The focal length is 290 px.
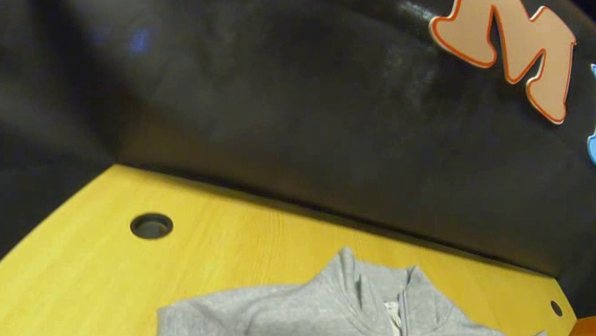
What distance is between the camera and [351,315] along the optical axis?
0.786 ft

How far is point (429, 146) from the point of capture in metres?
0.36

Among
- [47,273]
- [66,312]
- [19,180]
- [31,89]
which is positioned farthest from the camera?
[19,180]

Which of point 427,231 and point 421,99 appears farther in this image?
point 427,231

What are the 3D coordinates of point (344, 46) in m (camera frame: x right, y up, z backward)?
(0.058, 0.161, -0.304)

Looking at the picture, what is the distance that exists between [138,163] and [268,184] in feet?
0.61

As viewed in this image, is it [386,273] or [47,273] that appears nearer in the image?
[47,273]

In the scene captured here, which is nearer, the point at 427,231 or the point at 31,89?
the point at 31,89

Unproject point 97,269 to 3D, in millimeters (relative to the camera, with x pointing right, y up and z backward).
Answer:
(-198, -106, -218)

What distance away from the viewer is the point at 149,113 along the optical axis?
314 mm

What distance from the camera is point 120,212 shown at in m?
0.31

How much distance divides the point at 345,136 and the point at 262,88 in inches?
4.69

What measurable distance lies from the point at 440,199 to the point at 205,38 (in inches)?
14.89

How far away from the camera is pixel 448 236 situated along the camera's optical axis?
41.5cm

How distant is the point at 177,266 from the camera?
0.26 meters

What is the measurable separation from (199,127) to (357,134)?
0.19 meters

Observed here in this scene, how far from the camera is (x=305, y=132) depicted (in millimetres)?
354

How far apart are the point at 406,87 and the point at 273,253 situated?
28.3 centimetres

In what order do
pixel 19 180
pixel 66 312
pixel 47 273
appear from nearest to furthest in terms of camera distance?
pixel 66 312
pixel 47 273
pixel 19 180

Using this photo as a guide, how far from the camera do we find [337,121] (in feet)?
1.15

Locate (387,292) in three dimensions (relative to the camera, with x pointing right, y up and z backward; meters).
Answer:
(0.110, -0.153, -0.292)

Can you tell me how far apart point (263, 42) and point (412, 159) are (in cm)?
24.2

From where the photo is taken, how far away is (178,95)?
12.05 inches
